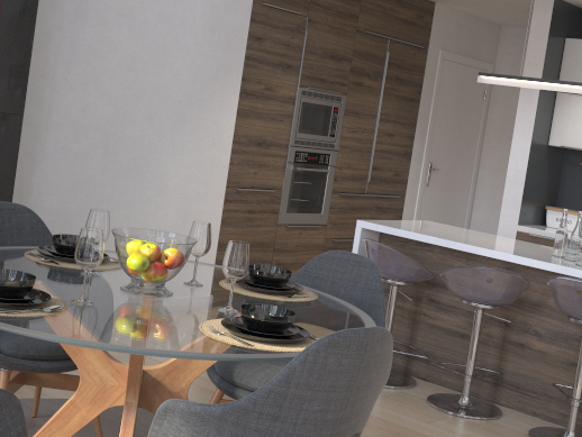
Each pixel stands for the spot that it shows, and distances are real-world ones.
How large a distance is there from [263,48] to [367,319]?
12.2 ft

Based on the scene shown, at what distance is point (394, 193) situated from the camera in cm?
831

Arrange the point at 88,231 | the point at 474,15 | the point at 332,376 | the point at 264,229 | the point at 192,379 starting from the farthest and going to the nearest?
the point at 474,15, the point at 264,229, the point at 192,379, the point at 88,231, the point at 332,376

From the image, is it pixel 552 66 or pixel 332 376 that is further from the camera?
pixel 552 66

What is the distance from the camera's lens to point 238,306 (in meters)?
3.25

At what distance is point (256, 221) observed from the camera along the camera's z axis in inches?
276

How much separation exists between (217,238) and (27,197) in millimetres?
1584

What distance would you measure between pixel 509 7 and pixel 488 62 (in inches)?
50.4

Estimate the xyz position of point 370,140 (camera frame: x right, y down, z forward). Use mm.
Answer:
(631, -618, 7896)

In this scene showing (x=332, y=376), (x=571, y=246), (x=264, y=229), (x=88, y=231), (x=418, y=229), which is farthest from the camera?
(x=264, y=229)

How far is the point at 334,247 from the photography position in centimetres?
778

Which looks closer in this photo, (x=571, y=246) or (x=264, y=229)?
(x=571, y=246)

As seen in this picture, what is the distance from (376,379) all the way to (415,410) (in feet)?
8.20

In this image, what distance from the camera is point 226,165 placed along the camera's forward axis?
666 cm

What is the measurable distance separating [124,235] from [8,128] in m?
1.89

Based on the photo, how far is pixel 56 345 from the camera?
365 centimetres

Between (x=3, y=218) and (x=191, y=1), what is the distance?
2.58 meters

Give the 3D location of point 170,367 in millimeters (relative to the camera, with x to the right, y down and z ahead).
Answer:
(-392, 484, 3273)

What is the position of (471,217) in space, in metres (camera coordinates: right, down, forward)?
(1.71, -0.01, 9.40)

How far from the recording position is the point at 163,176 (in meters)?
6.24

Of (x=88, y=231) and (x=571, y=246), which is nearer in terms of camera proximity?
(x=88, y=231)

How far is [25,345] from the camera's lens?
3.59 m

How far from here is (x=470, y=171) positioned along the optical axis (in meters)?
9.23
